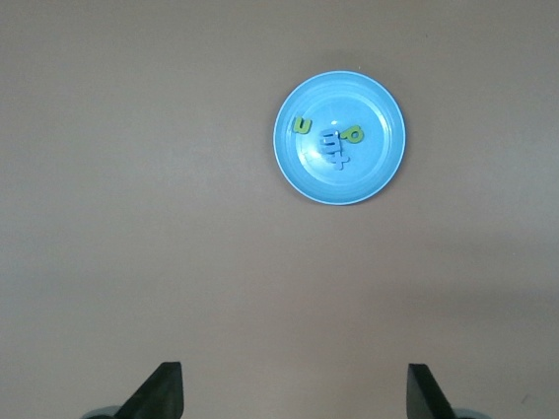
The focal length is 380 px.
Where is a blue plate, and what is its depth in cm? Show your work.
Pixel: (340, 127)
Edges: (292, 184), (386, 90)
Size in pixels = √((386 − 292)² + (184 − 90)²) = 133 px
True size ≈ 19.9 cm
Depth = focal length × true size / size in pixels = 380 × 19.9 / 133 = 56.9 cm
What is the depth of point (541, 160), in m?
0.586
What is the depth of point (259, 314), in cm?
64.7
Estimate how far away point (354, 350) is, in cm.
64.3
